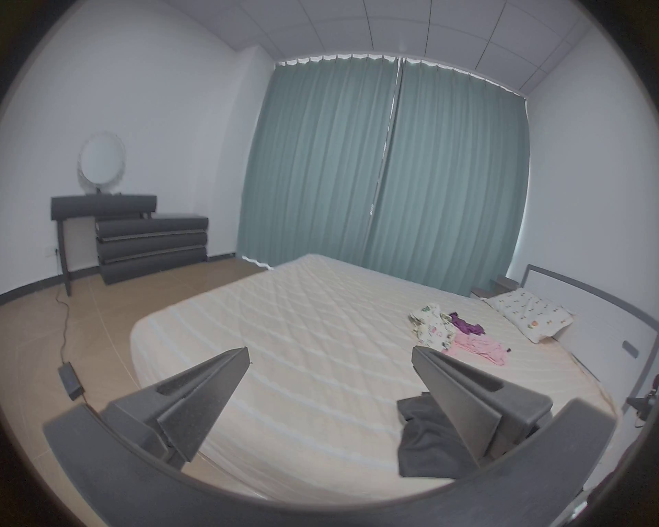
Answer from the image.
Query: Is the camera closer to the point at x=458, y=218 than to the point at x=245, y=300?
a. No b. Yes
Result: a
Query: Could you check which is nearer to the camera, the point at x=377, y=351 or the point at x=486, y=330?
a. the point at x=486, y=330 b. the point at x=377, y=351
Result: b
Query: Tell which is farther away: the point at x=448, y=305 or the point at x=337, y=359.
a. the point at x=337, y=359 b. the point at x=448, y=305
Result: b
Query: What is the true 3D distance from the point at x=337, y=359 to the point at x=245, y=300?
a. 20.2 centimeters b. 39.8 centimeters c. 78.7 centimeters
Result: b
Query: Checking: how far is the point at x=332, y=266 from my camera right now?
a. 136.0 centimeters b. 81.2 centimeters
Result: a
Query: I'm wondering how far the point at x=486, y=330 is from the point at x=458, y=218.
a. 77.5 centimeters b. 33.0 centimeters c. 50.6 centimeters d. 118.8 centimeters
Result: d
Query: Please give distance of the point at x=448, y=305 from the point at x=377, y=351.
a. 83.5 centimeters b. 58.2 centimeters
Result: a
